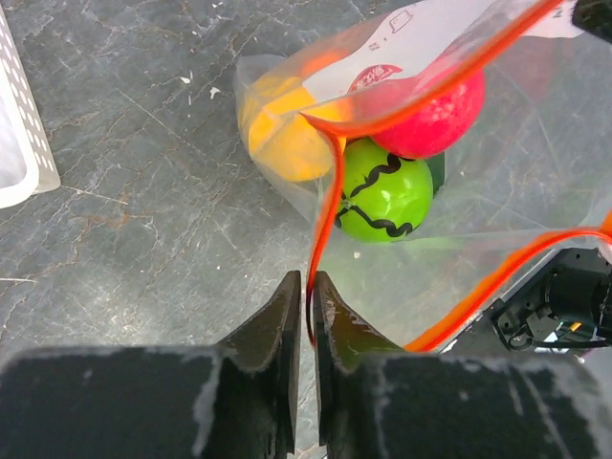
- which is deeper the point at [42, 139] or the point at [505, 257]
Answer in a sentence.
- As for the point at [42, 139] and the point at [505, 257], the farther away is the point at [505, 257].
- what depth is the point at [224, 146] at
Give it in millimetres. Answer in a sentence.
- The camera sees the point at [224, 146] at a depth of 330 millimetres.
- I'd like the distance from the camera to the point at [189, 236]. Give it in millimetres. Answer in a sentence.
- The photo places the point at [189, 236] at a depth of 322 millimetres.
- I'd like the distance from the camera to the point at [343, 324]. Give it in millimetres. Answer in a sentence.
- The camera is separated from the point at [343, 324] by 90 millimetres.
- What is the Euclidean distance between the point at [189, 236] and the point at [0, 234] (millimetres)? Answer in a sentence.
- The distance from the point at [189, 236] to the point at [0, 234] is 136 millimetres.
- I want to know how far the point at [384, 289] is from the camera. Give it in millimetres. Answer in a sentence.
- By my estimate, the point at [384, 289] is 387 millimetres from the camera.
- Estimate the distance between the camera and the point at [0, 234]. Give it in millimetres. Answer in a sentence.
- From where the picture was taken, the point at [0, 234] is about 277 millimetres away.
